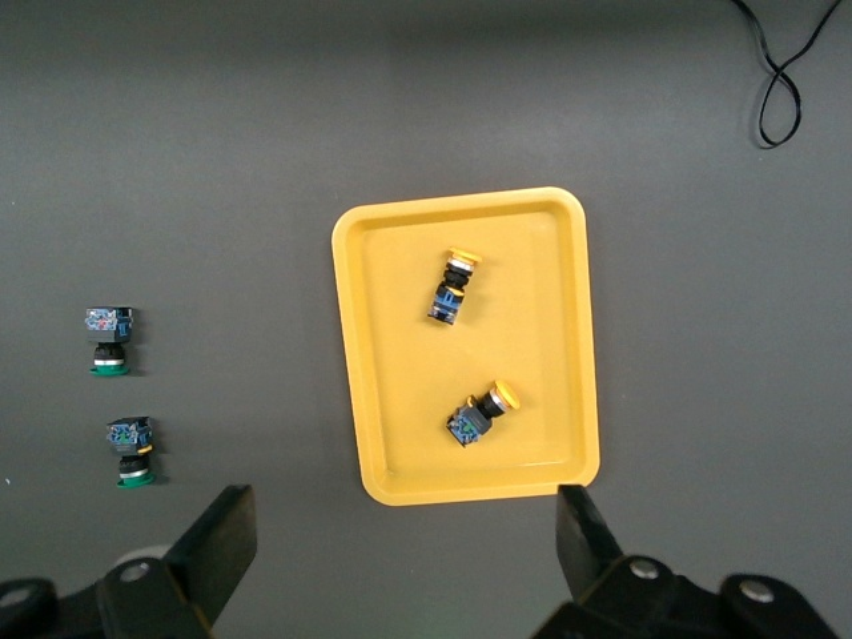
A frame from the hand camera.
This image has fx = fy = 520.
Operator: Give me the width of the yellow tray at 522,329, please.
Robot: about 26.6 cm
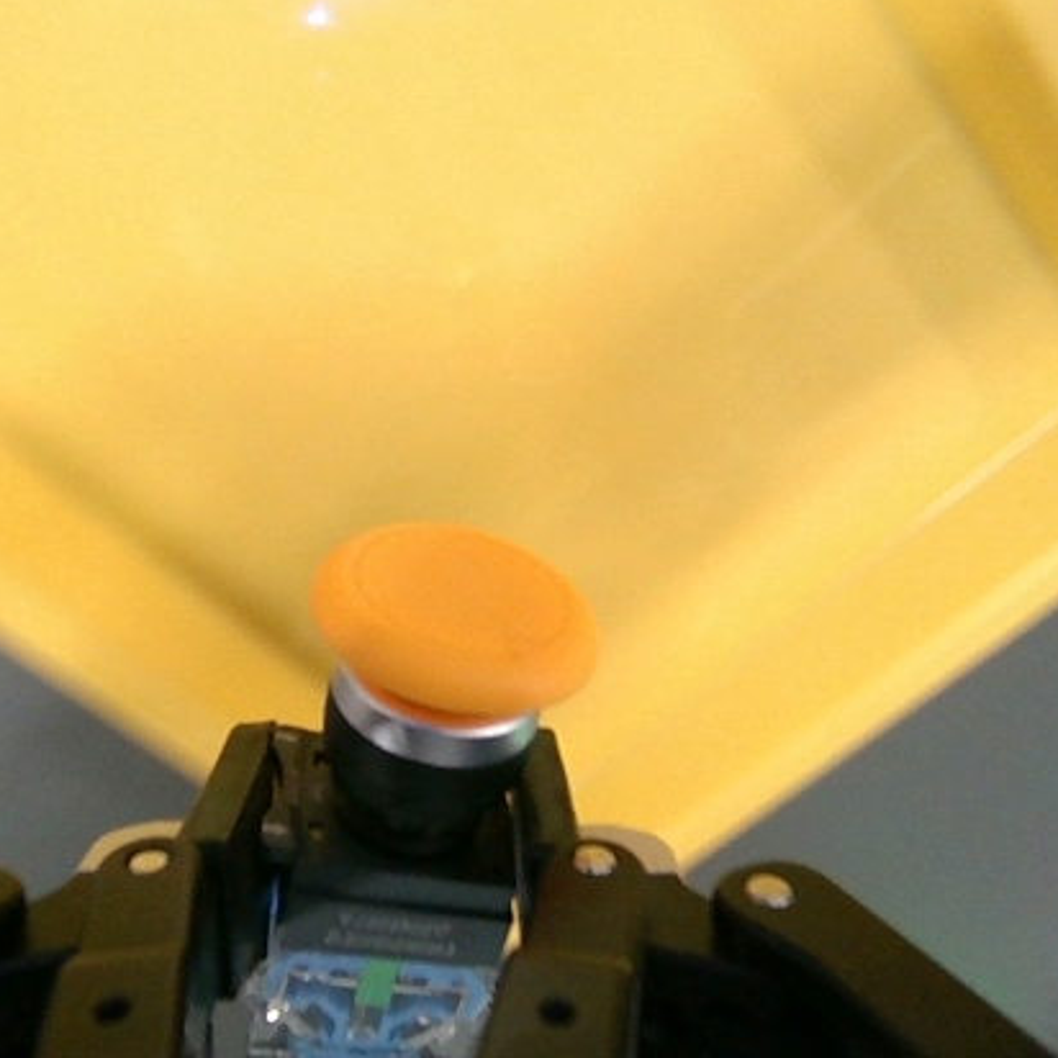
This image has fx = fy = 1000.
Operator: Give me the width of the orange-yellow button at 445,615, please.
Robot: about 3.8 cm
